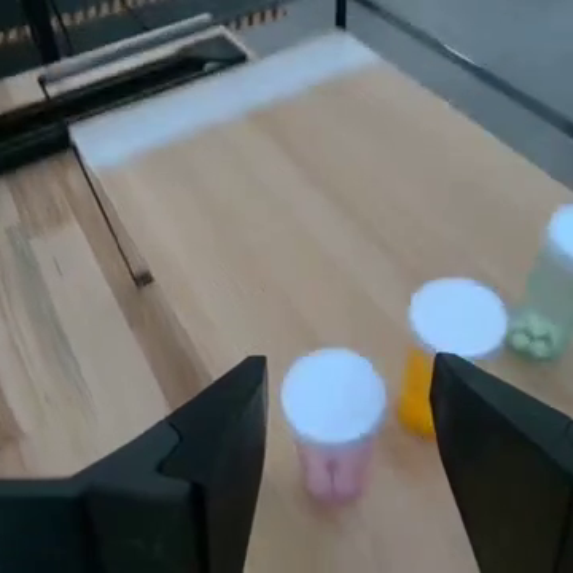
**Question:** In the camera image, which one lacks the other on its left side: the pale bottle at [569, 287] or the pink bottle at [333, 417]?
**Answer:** the pink bottle

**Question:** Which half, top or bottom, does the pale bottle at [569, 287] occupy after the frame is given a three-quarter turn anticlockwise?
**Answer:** bottom

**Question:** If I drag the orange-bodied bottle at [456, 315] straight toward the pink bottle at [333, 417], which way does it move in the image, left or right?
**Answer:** left

